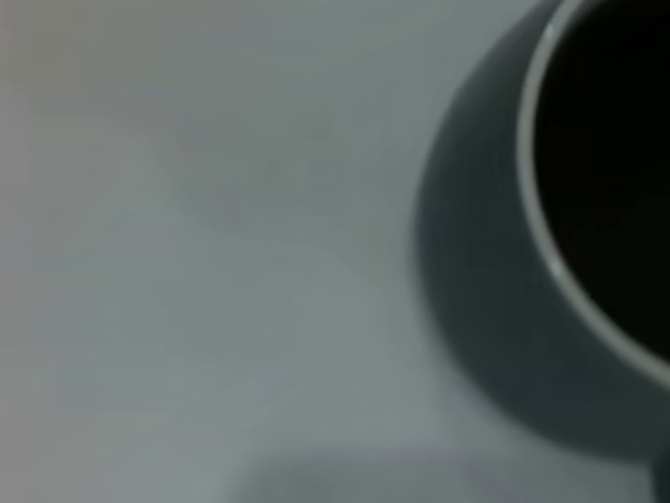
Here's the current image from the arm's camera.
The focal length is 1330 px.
So how far is the surface at (642, 280) from the surface at (447, 365)?

~4.3 cm

Find out if the surface at (143, 216) is farther than 20 cm from the camera

Yes

How far off is the surface at (251, 97) from the surface at (143, 216)?

~3.1 cm

14 cm — is the surface at (442, 374) closer than that to the camera?

No

Find the depth of the surface at (642, 280).

~26.0 cm

In this picture, how far from the camera is the surface at (126, 418)?

~24.5 cm

